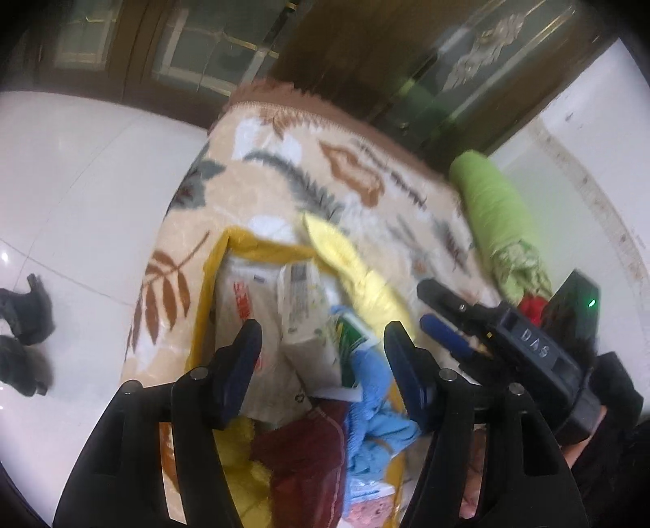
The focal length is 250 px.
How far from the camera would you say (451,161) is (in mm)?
990

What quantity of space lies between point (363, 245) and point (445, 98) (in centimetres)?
91.3

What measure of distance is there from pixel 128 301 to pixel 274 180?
19.08 inches

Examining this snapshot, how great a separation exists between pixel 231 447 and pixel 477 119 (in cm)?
125.1

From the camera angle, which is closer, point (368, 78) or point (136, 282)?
point (136, 282)

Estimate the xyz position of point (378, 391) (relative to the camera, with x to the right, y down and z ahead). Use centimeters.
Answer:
(4.5, 10.0, 17.9)

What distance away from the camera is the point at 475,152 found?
0.720 metres

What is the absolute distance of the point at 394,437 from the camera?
166 millimetres

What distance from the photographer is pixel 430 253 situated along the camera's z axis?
0.432 meters

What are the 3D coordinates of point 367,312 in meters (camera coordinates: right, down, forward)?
(0.038, 0.039, 0.204)

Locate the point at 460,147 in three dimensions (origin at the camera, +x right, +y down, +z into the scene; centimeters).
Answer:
(63.3, -54.5, 92.8)

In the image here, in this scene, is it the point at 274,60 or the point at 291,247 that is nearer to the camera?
the point at 291,247

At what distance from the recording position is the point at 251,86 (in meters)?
0.428

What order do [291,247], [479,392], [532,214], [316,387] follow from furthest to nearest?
1. [532,214]
2. [291,247]
3. [316,387]
4. [479,392]

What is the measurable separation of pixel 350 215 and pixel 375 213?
2.57 inches

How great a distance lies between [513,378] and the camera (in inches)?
5.61

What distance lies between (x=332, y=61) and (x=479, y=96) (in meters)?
0.620

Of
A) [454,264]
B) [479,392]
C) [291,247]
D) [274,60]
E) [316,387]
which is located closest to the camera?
[479,392]

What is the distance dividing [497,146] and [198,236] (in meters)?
1.266

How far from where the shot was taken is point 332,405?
0.146 meters

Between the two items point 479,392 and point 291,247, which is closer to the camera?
point 479,392

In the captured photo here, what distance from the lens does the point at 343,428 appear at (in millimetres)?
133

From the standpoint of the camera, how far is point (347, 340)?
0.182 meters
